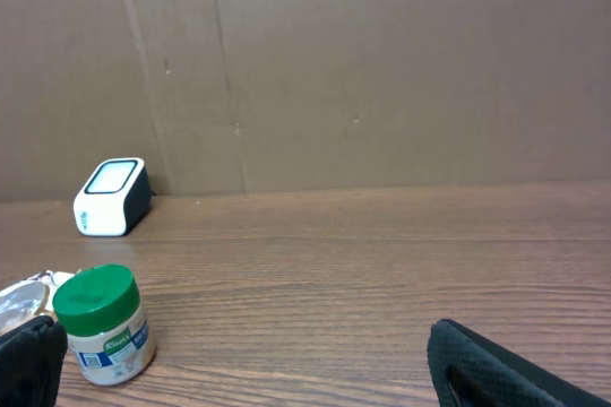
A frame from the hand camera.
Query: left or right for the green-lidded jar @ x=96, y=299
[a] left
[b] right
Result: a
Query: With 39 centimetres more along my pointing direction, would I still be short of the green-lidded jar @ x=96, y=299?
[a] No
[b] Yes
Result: a
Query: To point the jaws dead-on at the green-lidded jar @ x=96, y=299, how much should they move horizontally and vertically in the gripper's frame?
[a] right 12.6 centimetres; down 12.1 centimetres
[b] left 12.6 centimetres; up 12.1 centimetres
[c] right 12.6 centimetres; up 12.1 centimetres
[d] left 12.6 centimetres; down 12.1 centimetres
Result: d
